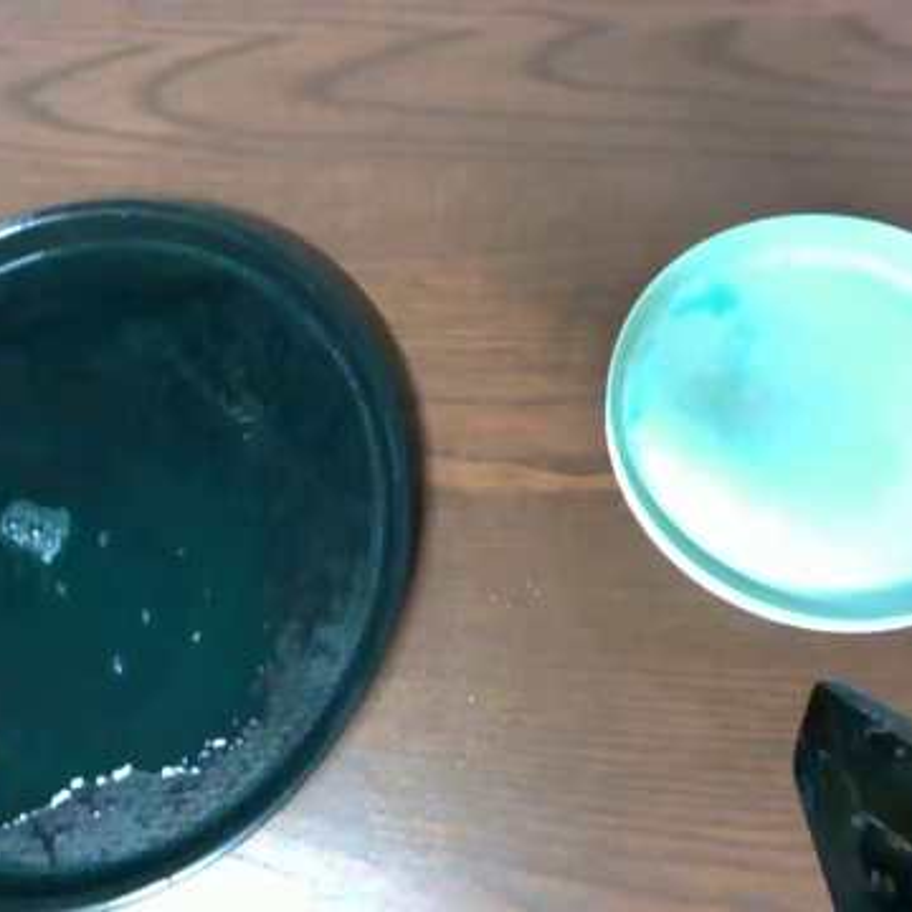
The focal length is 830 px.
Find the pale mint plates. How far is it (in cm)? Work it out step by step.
Pixel: (834, 416)
Edge pixels: (822, 629), (848, 216)
Size in the image = sqrt((848 - 822)^2 + (629 - 216)^2) = 414 px
Actual size: about 19.1 cm
Distance = focal length * actual size / size in the image = 830 * 19.1 / 414 = 38.3 cm
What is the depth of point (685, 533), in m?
0.366
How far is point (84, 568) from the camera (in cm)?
41.1
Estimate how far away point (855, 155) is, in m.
0.417
